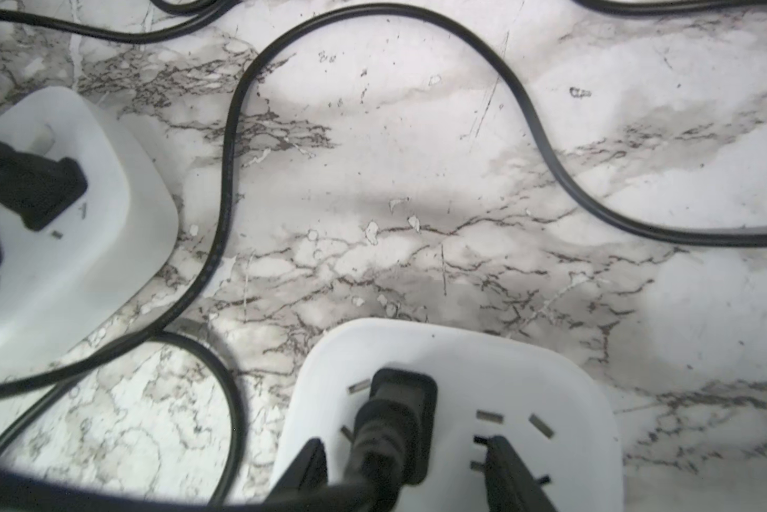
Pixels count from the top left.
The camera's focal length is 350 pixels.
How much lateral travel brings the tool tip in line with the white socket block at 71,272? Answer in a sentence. My estimate is 13.1 cm to the left.
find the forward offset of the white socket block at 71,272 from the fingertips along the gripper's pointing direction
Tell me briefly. About 5.6 cm along the axis.
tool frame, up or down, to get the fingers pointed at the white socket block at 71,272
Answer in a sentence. Shift up.
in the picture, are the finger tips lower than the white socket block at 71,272 Yes.
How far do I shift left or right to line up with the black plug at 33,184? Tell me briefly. Should be 14.2 cm to the left.
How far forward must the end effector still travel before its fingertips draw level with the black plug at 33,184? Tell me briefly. About 6.7 cm.
